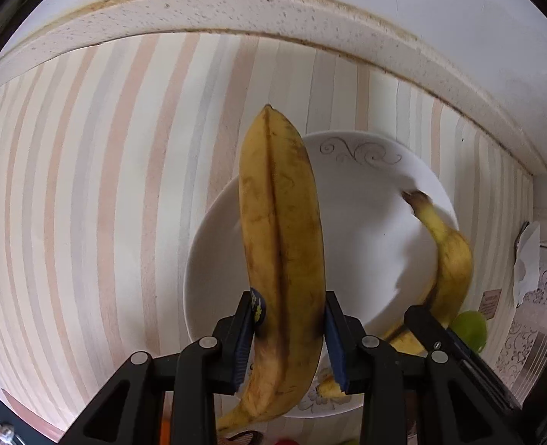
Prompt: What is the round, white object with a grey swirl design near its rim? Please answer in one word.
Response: Plate

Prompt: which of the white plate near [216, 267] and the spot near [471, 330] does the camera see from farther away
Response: The spot near [471, 330]

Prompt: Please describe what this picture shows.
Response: A black gripper is positioned around a banana above a white plate, with another banana to the right and a striped surface underneath.

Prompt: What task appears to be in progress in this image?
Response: Picking up a banana

